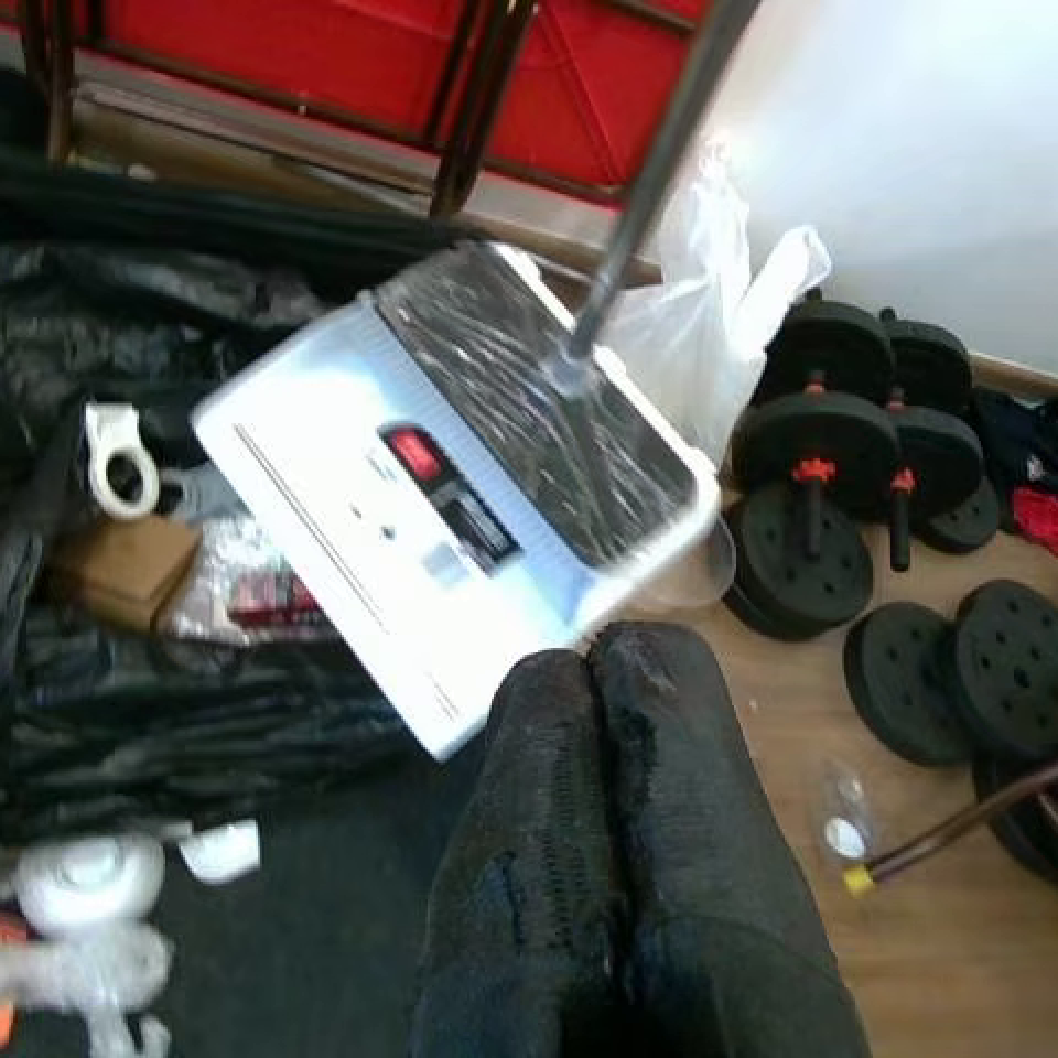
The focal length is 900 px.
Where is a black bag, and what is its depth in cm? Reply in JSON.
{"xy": [36, 287], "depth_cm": 68.3}
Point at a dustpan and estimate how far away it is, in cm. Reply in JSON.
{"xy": [422, 501], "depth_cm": 53.4}
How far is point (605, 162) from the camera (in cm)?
100.2
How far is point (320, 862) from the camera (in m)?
0.776
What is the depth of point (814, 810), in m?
1.007
